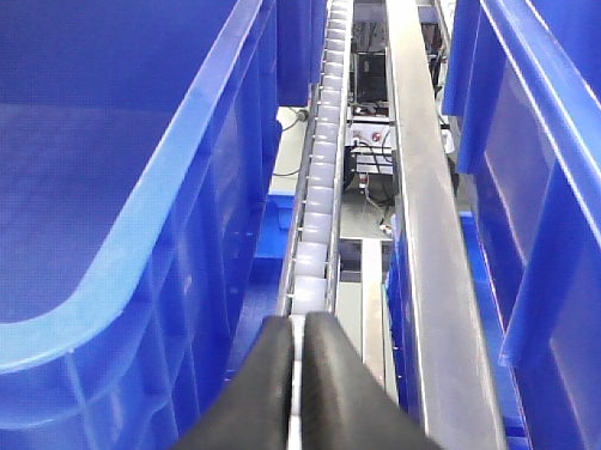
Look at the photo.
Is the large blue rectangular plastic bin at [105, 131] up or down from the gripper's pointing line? In the gripper's own frame, the vertical direction toward the large blue rectangular plastic bin at [105, 131] is down.
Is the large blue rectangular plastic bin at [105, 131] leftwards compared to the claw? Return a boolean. true
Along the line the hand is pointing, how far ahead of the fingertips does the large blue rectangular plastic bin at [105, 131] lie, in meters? The gripper's remaining advance to be level with the large blue rectangular plastic bin at [105, 131] is 0.413 meters.
